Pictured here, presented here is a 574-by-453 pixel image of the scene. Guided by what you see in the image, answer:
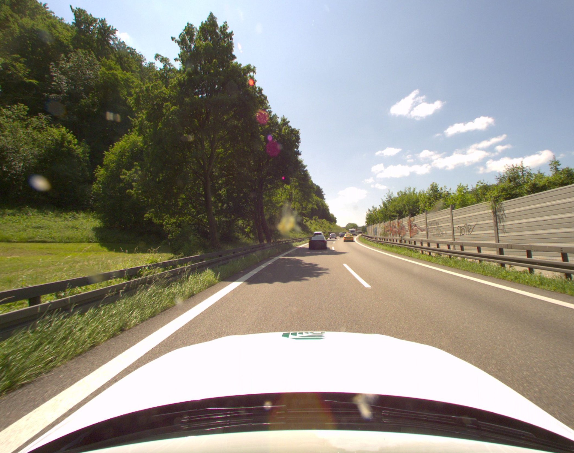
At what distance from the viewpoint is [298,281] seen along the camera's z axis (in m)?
8.53

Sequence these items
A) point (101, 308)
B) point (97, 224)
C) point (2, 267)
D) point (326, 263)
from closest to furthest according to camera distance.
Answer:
point (101, 308), point (326, 263), point (2, 267), point (97, 224)

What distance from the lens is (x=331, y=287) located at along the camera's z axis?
7.49m

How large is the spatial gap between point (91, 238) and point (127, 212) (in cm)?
755

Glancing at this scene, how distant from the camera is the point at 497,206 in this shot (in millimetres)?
11975

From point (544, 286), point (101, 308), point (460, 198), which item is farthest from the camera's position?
point (460, 198)

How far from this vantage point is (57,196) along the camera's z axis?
121ft

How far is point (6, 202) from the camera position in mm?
33112

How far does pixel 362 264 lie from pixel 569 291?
773 centimetres

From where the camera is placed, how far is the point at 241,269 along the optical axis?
11672 millimetres

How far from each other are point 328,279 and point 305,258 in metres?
8.29

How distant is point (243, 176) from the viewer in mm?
24999

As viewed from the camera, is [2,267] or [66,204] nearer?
[2,267]

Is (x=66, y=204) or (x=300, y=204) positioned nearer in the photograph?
(x=66, y=204)

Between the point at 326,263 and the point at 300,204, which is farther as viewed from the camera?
the point at 300,204

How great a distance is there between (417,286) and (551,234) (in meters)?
6.40

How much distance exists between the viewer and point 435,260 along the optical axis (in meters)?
13.7

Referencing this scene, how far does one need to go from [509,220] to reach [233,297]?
485 inches

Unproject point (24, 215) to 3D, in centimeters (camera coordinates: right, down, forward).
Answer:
(-2655, -108, 2837)

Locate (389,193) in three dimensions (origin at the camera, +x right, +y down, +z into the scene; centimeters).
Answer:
(1602, -507, 4039)

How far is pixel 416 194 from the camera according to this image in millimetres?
30467

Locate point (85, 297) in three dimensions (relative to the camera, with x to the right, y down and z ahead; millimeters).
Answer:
(-3177, 1105, 4339)

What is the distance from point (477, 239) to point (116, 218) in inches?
1301
